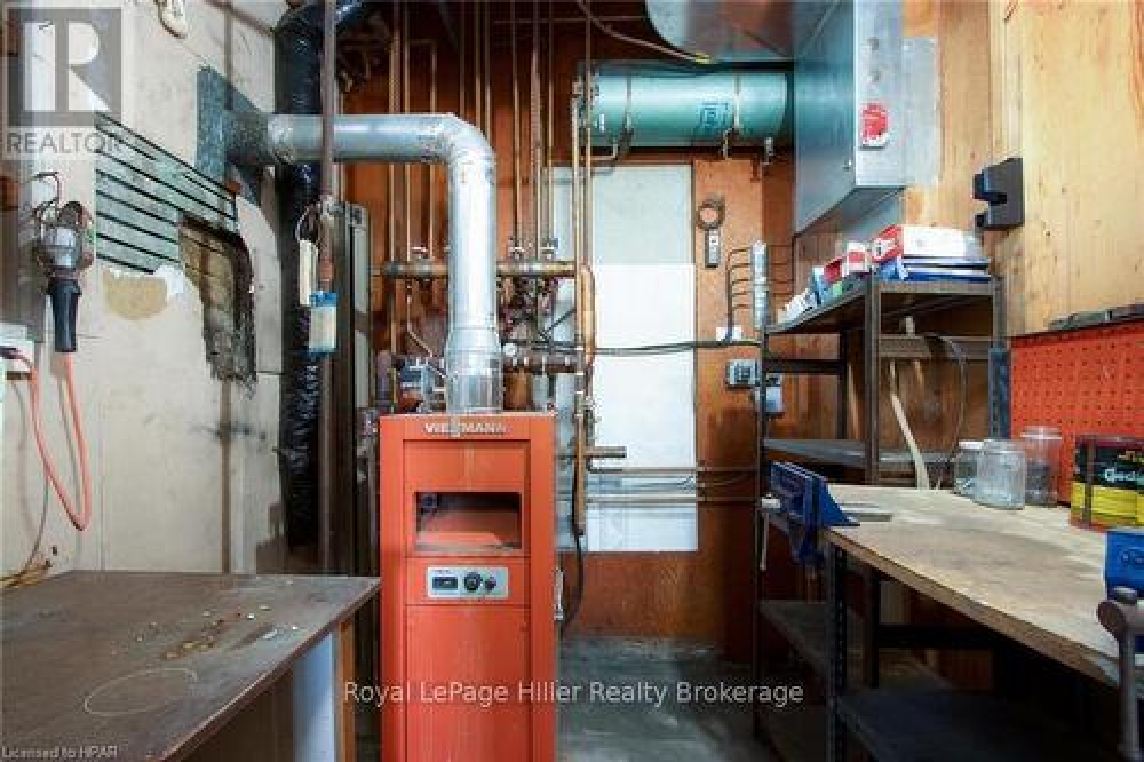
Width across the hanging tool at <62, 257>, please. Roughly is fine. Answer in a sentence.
The width across the hanging tool at <62, 257> works out to 0.1 meters.
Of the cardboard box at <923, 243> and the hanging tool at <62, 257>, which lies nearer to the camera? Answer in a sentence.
Of the hanging tool at <62, 257> and the cardboard box at <923, 243>, the one nearer the lens is the hanging tool.
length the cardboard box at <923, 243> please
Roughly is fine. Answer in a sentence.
End to end, the cardboard box at <923, 243> spans about 0.3 meters.
